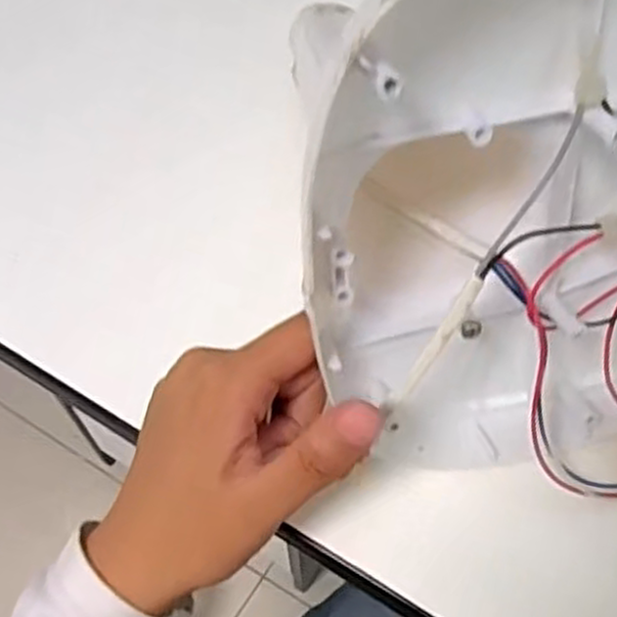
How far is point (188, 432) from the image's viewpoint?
10.33 inches

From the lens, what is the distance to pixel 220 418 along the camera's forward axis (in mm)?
255

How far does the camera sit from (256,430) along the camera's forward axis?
26.5 centimetres

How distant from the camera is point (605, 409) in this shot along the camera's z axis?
0.312 m

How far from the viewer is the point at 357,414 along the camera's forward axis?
23.1 centimetres

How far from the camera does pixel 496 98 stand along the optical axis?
0.794 feet

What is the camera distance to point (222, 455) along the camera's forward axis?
0.830 ft

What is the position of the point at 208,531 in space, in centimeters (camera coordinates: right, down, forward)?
(-3.3, 7.4, 25.0)

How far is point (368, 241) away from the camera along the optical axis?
293 mm

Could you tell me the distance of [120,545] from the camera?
0.267 metres

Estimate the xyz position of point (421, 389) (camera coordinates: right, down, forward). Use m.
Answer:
(0.045, 0.033, 0.301)

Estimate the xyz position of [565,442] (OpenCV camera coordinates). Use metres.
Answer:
(0.105, 0.056, 0.310)
